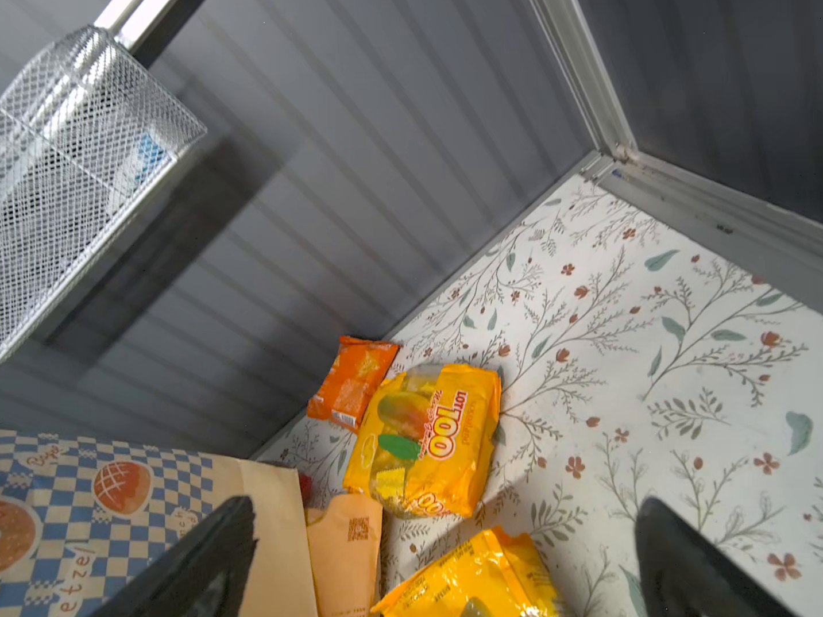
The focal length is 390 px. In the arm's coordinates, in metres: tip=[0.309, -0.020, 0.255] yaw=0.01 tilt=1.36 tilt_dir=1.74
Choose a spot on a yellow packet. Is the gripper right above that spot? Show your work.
Yellow packet: pixel (420, 462)
Going straight down, the gripper lands: below the picture
Error right in the picture ≈ -0.165 m
Error up in the picture ≈ 0.136 m
Picture right, in the arm's axes = (cos(yaw), sin(yaw)) = (cos(0.01), sin(0.01)) = (1.000, 0.010)
Picture up, in the arm's axes = (-sin(yaw), cos(yaw)) = (-0.010, 1.000)
Move = error right × picture right + error up × picture up = -0.165 × (1.000, 0.010) + 0.136 × (-0.010, 1.000) = (-0.166, 0.134) m
Target = tip + move = (0.309, -0.020) + (-0.166, 0.134) = (0.143, 0.114) m
Length of the move = √((-0.166)² + 0.134²) = 0.213 m
Lined up (within 0.02 m)? 0.213 ≥ 0.02, so no
